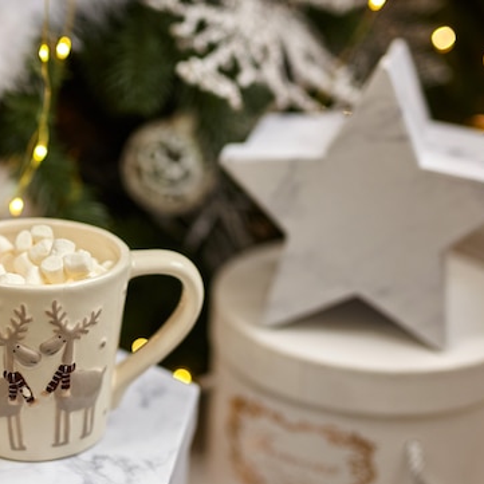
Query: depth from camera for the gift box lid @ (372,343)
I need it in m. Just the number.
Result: 0.924
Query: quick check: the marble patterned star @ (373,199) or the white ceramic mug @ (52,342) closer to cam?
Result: white ceramic mug
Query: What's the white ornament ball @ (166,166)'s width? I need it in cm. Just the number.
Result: 6.6
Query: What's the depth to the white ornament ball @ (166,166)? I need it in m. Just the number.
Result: 0.981
